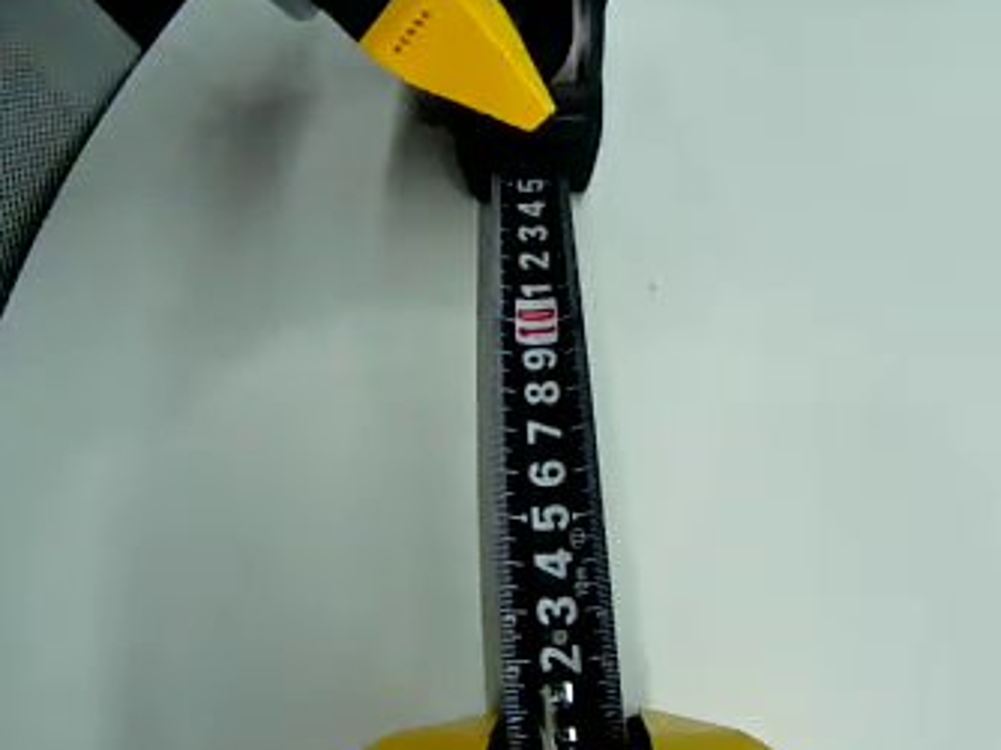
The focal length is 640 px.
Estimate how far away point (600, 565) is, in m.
0.127
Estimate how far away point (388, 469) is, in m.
0.152
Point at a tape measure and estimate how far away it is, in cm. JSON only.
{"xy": [561, 694], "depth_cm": 11.4}
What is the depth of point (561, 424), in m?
0.141
